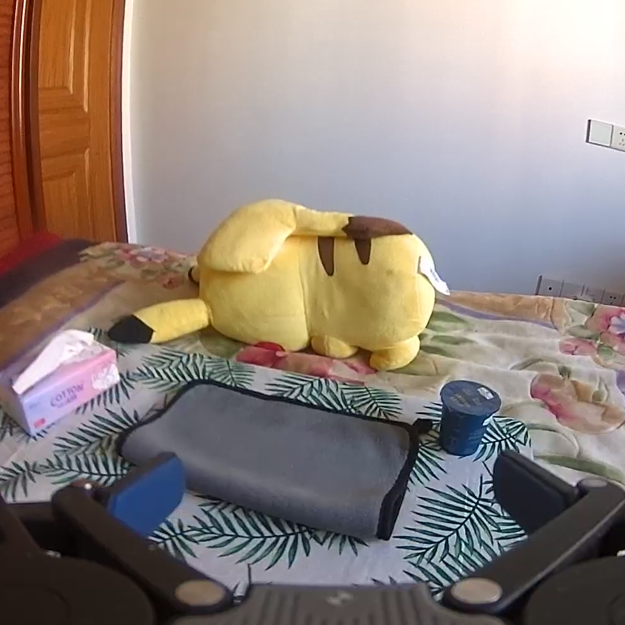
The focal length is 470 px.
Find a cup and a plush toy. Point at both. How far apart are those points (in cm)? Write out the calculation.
Cup: at (468, 418), depth ≈ 47.7 cm
Plush toy: at (318, 284), depth ≈ 69.7 cm
Difference across the image ≈ 23.7 cm
Depth difference = 69.7 - 47.7 = 22.0 cm
Straight-line distance = √(difference across the image² + depth difference²) = √(23.7² + 22.0²) = 32.3 cm
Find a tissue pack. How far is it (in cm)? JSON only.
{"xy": [55, 383], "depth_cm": 48.0}
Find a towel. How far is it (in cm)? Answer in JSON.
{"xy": [275, 461], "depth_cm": 46.2}
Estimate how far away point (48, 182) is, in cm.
139.5
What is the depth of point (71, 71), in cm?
132.7
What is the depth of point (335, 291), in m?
0.690
